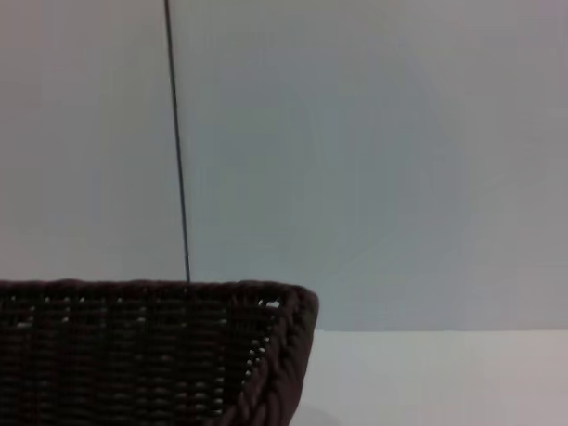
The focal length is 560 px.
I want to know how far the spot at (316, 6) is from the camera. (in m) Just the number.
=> 0.447
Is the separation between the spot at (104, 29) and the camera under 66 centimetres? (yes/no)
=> yes
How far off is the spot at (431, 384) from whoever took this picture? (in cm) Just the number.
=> 46.5
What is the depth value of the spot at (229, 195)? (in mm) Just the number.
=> 506
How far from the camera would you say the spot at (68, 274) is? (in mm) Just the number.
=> 542
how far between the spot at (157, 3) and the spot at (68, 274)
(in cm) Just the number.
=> 26.5
